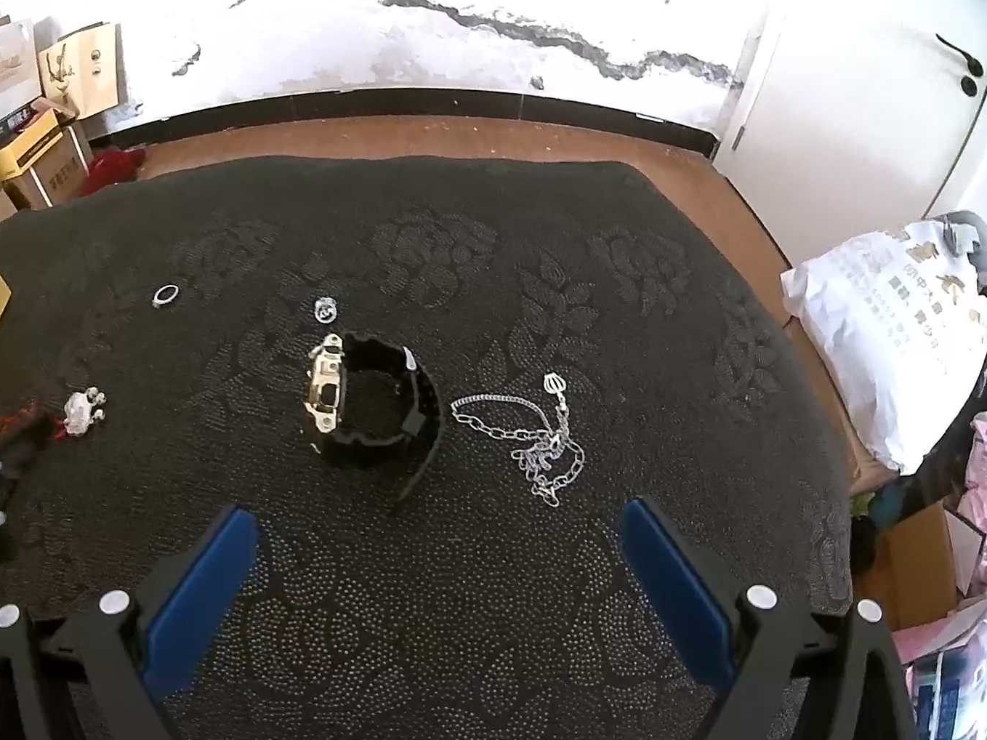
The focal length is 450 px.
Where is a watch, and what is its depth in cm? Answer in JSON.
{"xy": [339, 355], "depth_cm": 19.6}
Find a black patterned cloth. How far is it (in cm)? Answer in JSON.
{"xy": [456, 670], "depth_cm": 16.5}
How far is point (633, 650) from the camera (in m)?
0.167
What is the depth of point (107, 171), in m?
1.057
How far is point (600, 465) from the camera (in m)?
0.221
